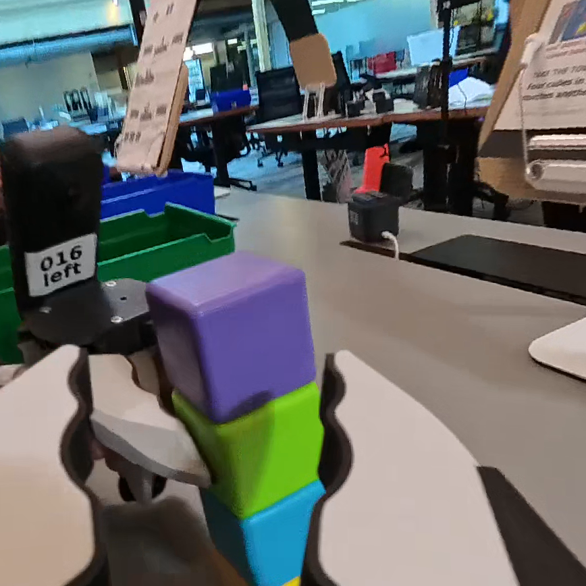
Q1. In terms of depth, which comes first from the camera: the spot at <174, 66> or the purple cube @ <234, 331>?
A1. the purple cube @ <234, 331>

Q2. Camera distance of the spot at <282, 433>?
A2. ~18.6 centimetres

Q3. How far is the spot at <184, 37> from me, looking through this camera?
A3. ~124.4 centimetres

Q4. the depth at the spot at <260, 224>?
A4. ~99.9 centimetres

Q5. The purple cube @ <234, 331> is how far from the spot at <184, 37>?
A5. ~122.6 centimetres

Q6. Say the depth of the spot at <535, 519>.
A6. ~8.4 centimetres

